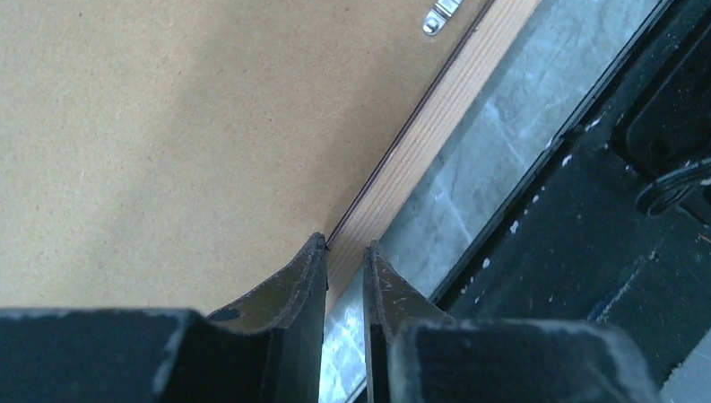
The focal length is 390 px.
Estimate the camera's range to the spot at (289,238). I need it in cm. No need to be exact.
Roughly 16 cm.

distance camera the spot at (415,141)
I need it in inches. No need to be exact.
Roughly 6 in.

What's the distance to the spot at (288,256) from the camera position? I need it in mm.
Maybe 162 mm.

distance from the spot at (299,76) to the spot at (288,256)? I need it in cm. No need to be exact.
Close to 7 cm.

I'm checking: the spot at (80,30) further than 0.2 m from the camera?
no

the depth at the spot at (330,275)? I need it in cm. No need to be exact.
Roughly 16 cm from the viewpoint.

